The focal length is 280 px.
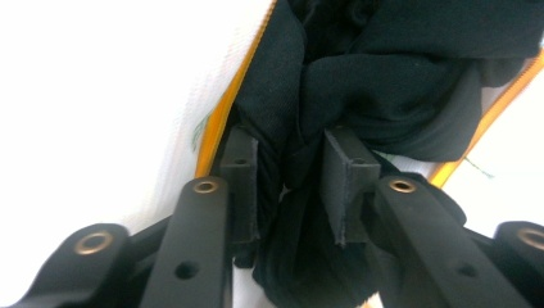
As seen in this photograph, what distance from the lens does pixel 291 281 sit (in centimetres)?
10.8

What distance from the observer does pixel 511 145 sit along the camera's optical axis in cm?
13.9

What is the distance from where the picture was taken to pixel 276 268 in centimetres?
10.8

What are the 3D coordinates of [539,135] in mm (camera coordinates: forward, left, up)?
(138, -135, 9)

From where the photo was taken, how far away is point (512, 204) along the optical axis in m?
0.136

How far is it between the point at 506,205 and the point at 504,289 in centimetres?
12.0

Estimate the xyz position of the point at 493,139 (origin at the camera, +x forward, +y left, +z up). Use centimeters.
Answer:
(14.0, -11.3, 0.7)

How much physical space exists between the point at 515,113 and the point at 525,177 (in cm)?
3.2

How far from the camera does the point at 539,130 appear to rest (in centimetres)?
13.8

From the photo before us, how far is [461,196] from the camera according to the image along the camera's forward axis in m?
0.130

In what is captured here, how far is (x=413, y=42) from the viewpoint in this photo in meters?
0.090

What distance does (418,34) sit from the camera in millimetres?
90

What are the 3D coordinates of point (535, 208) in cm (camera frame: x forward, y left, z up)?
(13.5, -13.0, -2.7)

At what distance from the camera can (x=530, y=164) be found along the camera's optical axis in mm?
138
